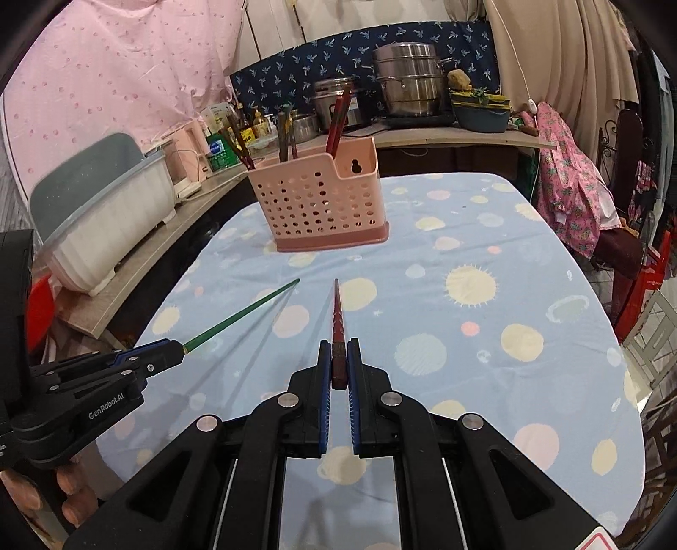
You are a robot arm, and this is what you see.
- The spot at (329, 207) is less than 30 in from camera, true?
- yes
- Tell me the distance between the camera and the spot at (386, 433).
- 2.6 in
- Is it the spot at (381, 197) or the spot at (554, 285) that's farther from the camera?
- the spot at (381, 197)
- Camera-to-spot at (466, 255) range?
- 12.3 in
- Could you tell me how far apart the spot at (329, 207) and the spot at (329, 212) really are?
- 0.4 in
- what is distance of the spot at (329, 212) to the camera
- 14.2 in
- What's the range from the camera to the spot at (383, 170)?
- 35.4 in
